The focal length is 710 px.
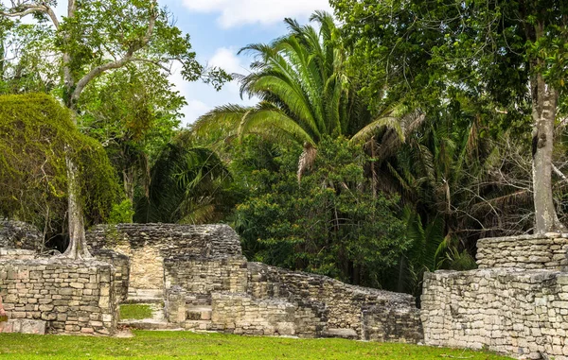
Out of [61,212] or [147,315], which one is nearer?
[147,315]

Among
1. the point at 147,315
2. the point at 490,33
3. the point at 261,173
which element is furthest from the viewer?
the point at 261,173

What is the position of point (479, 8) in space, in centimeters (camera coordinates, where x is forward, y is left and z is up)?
(1496, -413, 362)

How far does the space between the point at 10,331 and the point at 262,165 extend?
55.2 feet

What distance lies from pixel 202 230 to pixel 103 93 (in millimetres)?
5744

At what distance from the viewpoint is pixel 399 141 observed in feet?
92.6

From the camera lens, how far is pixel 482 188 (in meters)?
28.8

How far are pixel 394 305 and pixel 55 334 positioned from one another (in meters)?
9.87

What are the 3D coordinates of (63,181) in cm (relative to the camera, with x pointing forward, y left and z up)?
(1405, 437, -4)

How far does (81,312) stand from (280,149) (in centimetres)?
1511

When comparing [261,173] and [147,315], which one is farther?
[261,173]

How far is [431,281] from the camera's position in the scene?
1480 cm

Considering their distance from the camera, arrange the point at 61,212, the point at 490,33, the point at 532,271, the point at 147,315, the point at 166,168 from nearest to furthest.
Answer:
the point at 532,271 → the point at 490,33 → the point at 147,315 → the point at 61,212 → the point at 166,168

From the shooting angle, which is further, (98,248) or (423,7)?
(98,248)

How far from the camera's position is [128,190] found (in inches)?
1250

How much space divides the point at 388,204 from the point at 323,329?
979cm

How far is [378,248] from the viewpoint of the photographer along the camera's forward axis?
25203mm

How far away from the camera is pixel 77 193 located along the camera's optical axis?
14.7m

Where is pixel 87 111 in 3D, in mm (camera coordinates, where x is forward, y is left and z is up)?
(29328, 8140, 2825)

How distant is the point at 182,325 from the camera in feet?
51.9

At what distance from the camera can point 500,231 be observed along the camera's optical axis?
2773 cm

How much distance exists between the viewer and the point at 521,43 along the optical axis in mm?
15211

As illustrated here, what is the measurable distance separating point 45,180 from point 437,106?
10105mm
